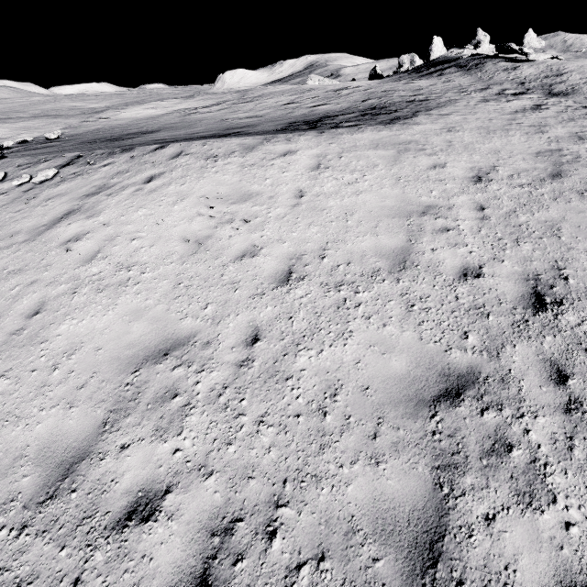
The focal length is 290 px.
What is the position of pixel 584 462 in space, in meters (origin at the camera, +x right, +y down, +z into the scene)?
(3.08, 1.79, 3.10)

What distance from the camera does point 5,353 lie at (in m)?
4.77

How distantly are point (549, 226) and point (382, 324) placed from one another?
181 inches

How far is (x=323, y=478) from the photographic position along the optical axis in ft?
10.6

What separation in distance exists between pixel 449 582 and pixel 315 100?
24.3m

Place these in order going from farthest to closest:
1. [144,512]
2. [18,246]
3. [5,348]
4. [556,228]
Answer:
[18,246] > [556,228] > [5,348] > [144,512]

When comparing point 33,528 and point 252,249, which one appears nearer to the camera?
point 33,528

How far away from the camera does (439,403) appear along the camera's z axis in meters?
3.66

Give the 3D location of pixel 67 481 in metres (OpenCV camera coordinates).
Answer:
(-2.69, 2.24, 3.49)

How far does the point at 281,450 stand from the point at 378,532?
1.25 m

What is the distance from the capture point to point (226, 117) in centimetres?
1780

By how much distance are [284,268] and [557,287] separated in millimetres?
4589

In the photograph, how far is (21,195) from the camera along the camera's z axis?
8.59 m

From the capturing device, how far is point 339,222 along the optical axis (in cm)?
643

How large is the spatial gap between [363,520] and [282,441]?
115cm

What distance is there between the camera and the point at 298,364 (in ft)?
13.8

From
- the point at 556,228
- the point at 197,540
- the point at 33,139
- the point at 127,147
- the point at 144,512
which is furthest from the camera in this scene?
the point at 33,139

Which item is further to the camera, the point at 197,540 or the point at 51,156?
the point at 51,156

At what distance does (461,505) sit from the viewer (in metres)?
2.94

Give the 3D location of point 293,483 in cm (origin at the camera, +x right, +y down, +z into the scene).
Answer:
(-1, 210, 324)

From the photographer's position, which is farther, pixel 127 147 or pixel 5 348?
pixel 127 147

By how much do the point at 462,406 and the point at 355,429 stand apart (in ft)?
4.45

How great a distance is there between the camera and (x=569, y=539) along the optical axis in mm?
2703
